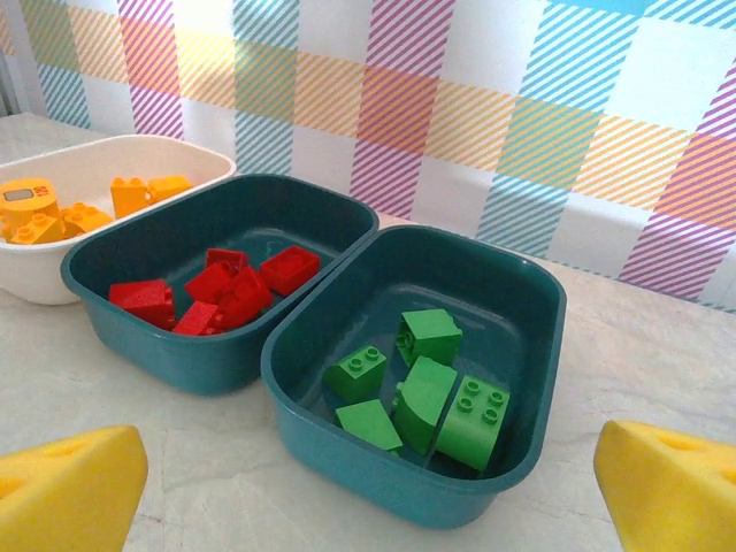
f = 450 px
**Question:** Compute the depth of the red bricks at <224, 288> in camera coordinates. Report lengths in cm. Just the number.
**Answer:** 36.4

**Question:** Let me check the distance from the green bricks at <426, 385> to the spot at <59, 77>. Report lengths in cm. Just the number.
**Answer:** 72.9

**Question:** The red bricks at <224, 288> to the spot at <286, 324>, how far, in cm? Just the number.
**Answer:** 10.7

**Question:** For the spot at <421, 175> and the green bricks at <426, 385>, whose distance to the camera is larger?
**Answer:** spot at <421, 175>

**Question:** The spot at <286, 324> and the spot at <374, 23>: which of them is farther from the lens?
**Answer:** spot at <374, 23>

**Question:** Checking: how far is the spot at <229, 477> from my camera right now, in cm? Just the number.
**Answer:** 26.5

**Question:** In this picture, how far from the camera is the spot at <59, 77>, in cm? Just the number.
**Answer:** 67.6

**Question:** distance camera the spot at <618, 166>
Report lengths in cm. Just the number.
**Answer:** 48.2

